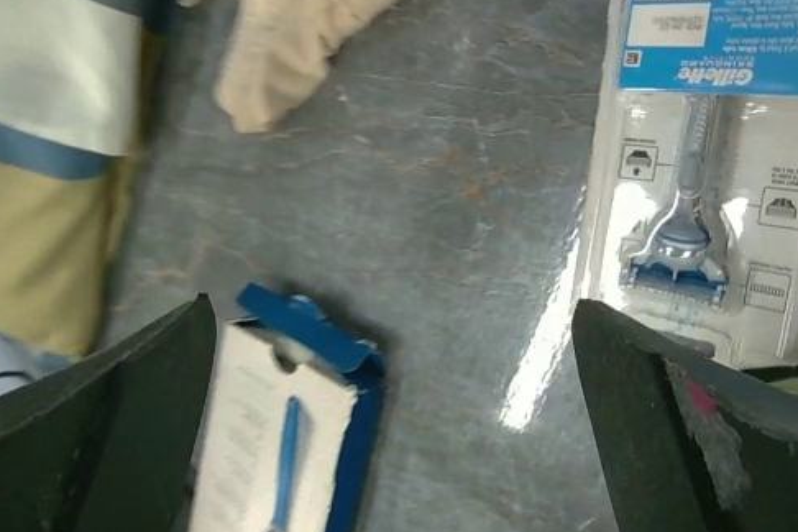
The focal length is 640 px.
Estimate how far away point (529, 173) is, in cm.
33.3
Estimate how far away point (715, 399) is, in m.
0.087
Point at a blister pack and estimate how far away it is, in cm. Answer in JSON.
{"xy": [744, 15], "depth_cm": 25.5}
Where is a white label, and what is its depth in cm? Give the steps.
Pixel: (657, 23)
Edge pixels: (629, 24), (706, 24)
Size in pixels = 706 - 629 = 77 px
True size ≈ 3.1 cm
Depth = focal length * true size / size in pixels = 640 * 3.1 / 77 = 25.8 cm
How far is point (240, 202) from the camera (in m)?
0.466
